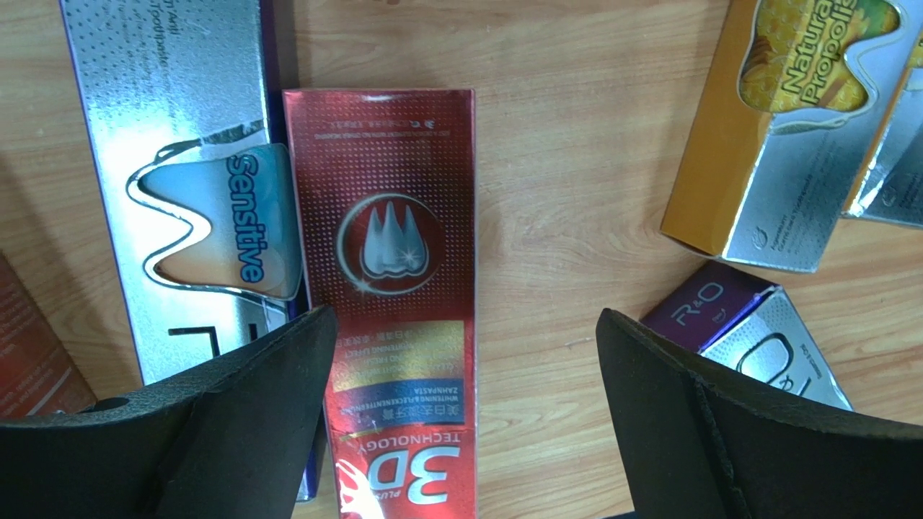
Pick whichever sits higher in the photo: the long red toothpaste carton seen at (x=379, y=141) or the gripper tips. the long red toothpaste carton seen at (x=379, y=141)
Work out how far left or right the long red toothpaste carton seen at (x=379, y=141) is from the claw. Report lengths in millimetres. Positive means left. 26
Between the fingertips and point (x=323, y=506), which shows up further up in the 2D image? the fingertips
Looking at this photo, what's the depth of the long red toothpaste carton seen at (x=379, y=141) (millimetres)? 140
